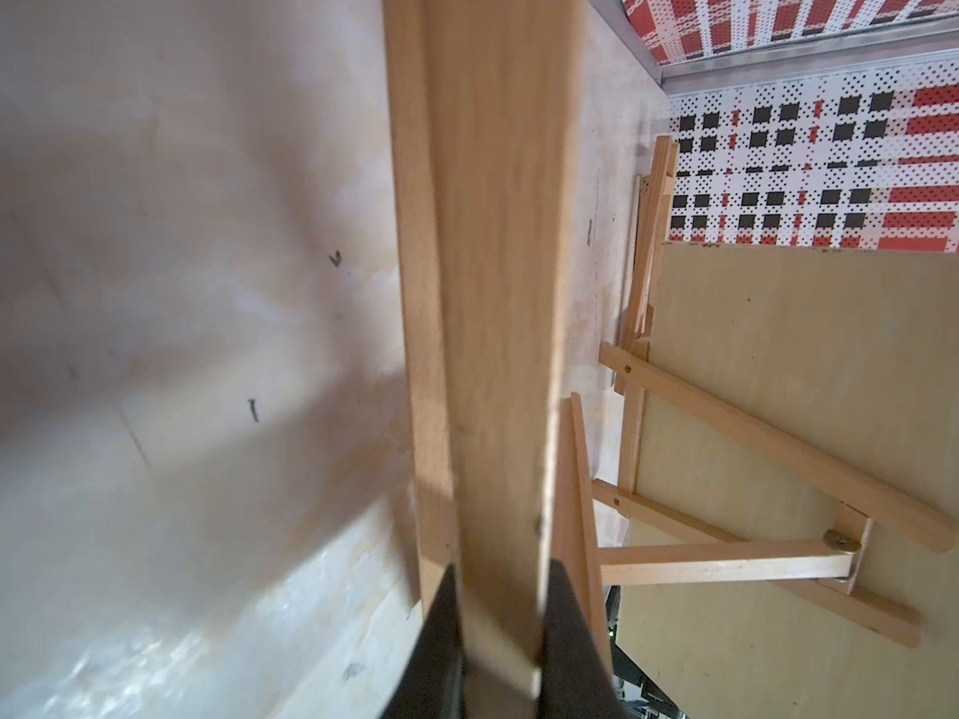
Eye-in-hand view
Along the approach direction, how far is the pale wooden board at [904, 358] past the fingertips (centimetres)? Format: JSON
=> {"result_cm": 16.6}
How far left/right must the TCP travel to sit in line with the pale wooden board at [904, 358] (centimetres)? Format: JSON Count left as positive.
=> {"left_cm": -25.6}
